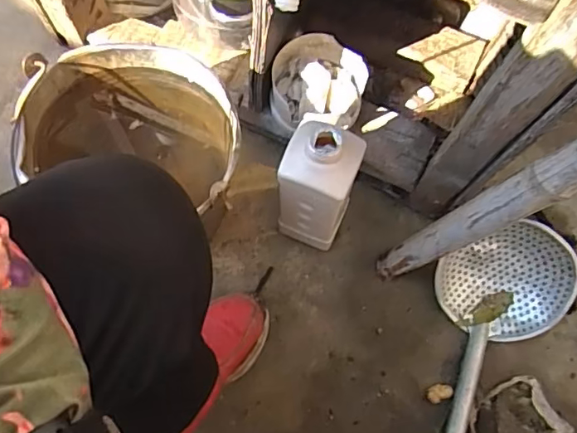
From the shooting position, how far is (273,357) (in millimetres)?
690

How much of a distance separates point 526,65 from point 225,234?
0.449 metres

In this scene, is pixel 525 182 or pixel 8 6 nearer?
pixel 525 182

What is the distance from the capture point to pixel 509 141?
52.8 centimetres

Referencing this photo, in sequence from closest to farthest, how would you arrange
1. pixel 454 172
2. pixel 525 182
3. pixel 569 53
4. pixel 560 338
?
pixel 569 53 → pixel 525 182 → pixel 454 172 → pixel 560 338

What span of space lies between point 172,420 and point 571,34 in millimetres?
527

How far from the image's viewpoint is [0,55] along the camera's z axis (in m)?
0.830

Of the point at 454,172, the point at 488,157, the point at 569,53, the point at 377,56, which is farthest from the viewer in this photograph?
the point at 377,56

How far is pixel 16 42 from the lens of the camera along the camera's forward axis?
0.836m

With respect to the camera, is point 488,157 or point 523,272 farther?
point 523,272

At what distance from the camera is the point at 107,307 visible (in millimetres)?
301

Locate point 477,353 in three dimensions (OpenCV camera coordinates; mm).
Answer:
(245, 178, 687)

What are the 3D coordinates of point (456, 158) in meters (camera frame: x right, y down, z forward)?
(0.193, -0.066, 0.608)

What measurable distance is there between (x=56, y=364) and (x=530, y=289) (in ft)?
2.033

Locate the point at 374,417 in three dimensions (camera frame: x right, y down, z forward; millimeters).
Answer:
(109, 255, 669)

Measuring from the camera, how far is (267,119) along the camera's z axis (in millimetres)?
767

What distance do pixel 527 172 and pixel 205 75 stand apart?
1.157 ft

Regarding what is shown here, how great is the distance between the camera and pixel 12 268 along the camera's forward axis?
0.260 m

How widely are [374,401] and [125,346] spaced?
441 mm

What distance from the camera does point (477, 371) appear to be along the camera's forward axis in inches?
26.77

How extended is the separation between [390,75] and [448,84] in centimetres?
9.0

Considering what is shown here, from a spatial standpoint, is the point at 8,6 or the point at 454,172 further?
the point at 8,6

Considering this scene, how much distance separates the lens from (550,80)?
436 millimetres
